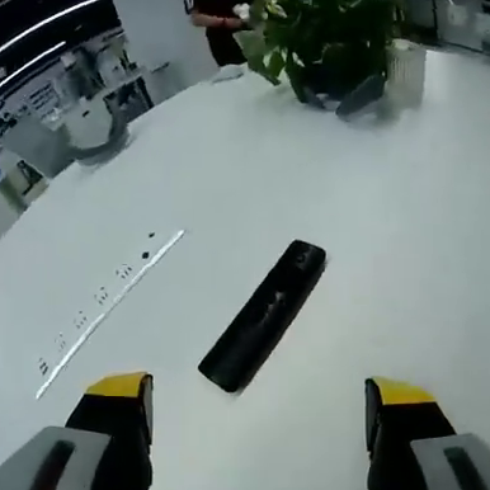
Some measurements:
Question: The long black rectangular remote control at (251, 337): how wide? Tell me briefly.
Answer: It's about 40 millimeters across.

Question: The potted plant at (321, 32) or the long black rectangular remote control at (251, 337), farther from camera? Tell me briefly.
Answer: Probably the potted plant.

